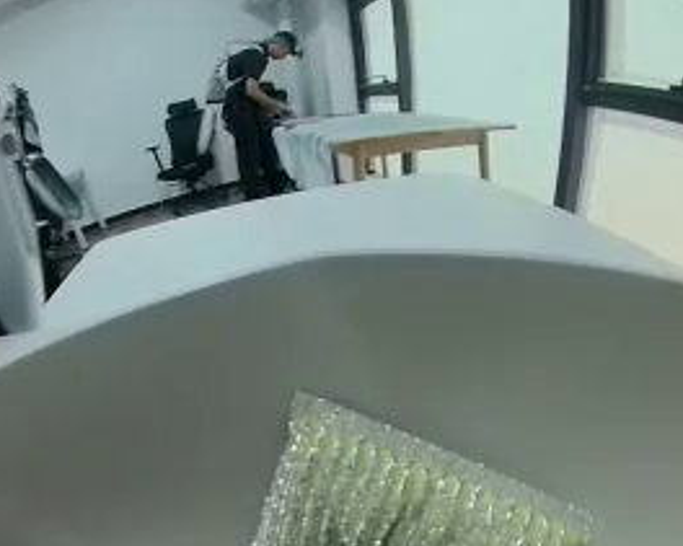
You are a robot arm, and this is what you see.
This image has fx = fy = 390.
What depth does the camera see the surface at column 122, row 125 at? Round it.
13 feet
Which of the surface at column 340, row 94 and the scrubber near column 425, row 508 is at the front, depth-wise?
the scrubber near column 425, row 508
What's the range from the camera to the surface at column 510, row 73? Round it.
6 feet
What's the camera depth reading for the surface at column 366, row 104? Round it.
12 feet
Is the surface at column 386, row 516 in front of the surface at column 270, row 78, as seen from the camera? (yes/no)
yes
how far is it the scrubber near column 425, row 508 to the surface at column 270, row 78
Round it.
15 feet
